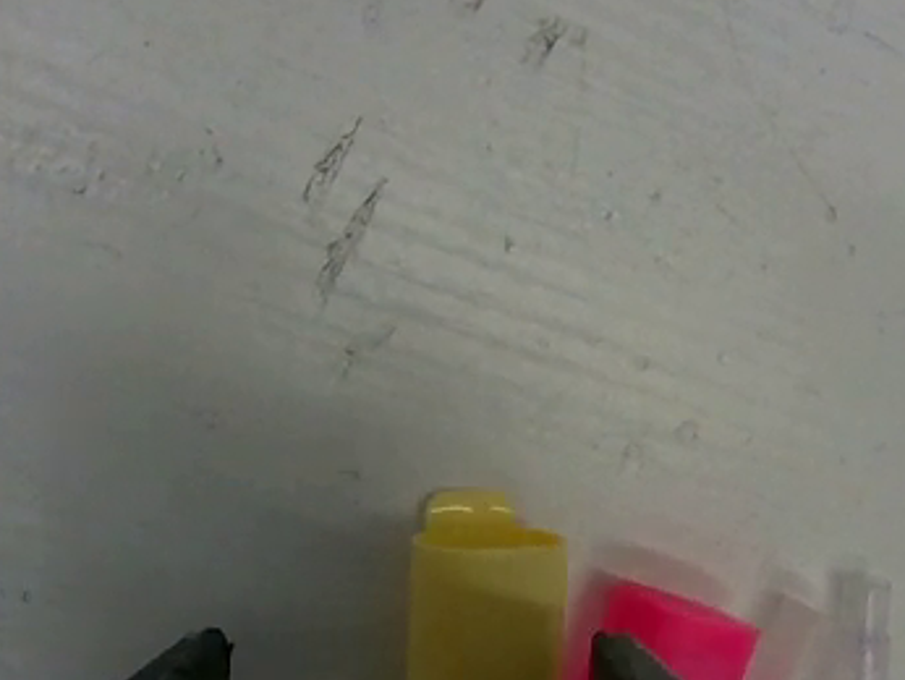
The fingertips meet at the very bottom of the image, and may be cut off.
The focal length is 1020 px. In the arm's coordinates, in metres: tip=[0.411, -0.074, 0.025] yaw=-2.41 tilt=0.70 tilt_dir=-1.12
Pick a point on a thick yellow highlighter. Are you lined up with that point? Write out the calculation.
Thick yellow highlighter: at (490, 574)
Going straight down, the gripper lands at: (422, 657)
Gap right in the image ≈ 0.010 m
Gap up in the image ≈ 0.013 m
Image right, in the arm's axes = (cos(yaw), sin(yaw)) = (cos(-2.41), sin(-2.41)) = (-0.744, -0.668)
Image up, in the arm's axes = (-sin(yaw), cos(yaw)) = (0.668, -0.744)
Move = gap right * image right + gap up * image up = 0.010 * (-0.744, -0.668) + 0.013 * (0.668, -0.744) = (0.001, -0.016) m
Target = tip + move = (0.411, -0.074) + (0.001, -0.016) = (0.412, -0.090) m
Distance to move = sqrt(0.001^2 + (-0.016)^2) = 0.016 m
Lined up (within 0.02 m)? 0.016 < 0.02, so yes
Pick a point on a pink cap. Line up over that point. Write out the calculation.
Pink cap: at (699, 639)
Going straight down, the gripper lands at: (422, 657)
Gap right in the image ≈ 0.045 m
Gap up in the image ≈ -0.002 m
Image right, in the arm's axes = (cos(yaw), sin(yaw)) = (cos(-2.41), sin(-2.41)) = (-0.744, -0.668)
Image up, in the arm's axes = (-sin(yaw), cos(yaw)) = (0.668, -0.744)
Move = gap right * image right + gap up * image up = 0.045 * (-0.744, -0.668) + (-0.002) * (0.668, -0.744) = (-0.035, -0.029) m
Target = tip + move = (0.411, -0.074) + (-0.035, -0.029) = (0.376, -0.103) m
Distance to move = sqrt((-0.035)^2 + (-0.029)^2) = 0.045 m
Lined up before the move (within 0.02 m)? 0.045 >= 0.02, so no
